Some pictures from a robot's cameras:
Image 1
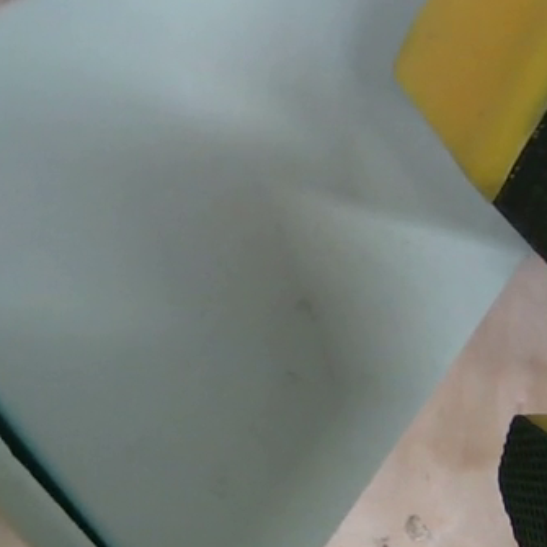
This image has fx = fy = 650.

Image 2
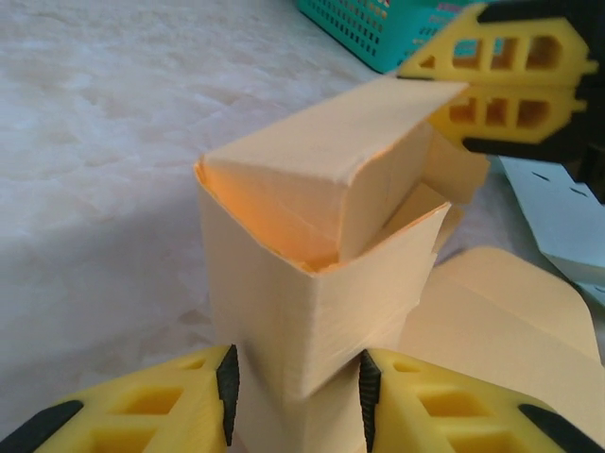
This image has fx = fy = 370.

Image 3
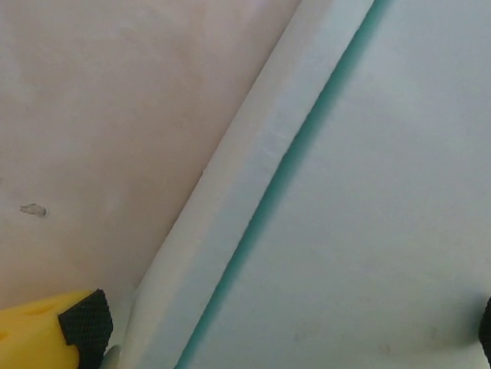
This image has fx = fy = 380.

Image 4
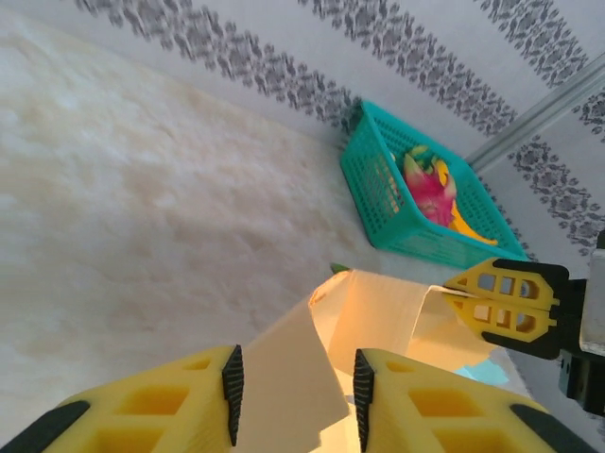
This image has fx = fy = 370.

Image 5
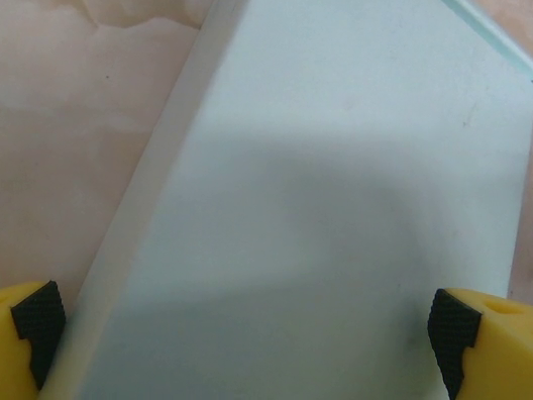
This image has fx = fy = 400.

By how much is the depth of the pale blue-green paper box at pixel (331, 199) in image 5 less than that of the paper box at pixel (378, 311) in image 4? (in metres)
0.078 m

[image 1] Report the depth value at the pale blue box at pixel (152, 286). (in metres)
0.097 m

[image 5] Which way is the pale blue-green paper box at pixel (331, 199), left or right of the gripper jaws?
Right

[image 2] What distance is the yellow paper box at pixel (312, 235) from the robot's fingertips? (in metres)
0.038 m

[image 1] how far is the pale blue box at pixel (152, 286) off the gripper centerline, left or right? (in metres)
Left 0.009 m

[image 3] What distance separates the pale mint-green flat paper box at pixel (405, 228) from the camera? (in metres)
0.079 m

